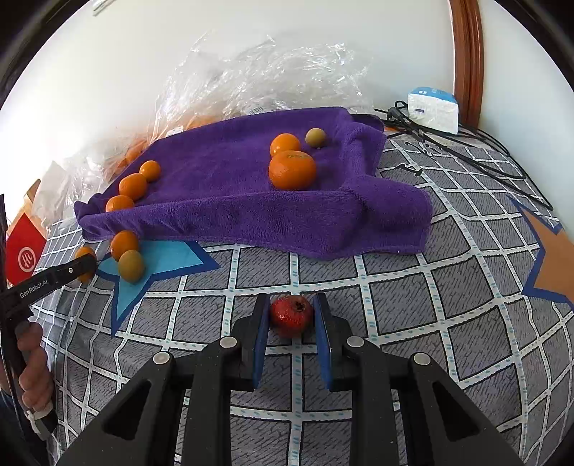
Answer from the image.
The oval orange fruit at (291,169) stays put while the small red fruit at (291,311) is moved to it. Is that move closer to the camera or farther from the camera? farther
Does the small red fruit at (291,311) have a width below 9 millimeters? No.
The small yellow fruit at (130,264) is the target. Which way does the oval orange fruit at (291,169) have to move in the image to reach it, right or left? left
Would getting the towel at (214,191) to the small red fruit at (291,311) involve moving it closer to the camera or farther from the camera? closer
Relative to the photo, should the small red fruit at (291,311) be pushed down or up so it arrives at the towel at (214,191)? up
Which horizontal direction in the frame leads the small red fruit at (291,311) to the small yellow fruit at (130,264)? left
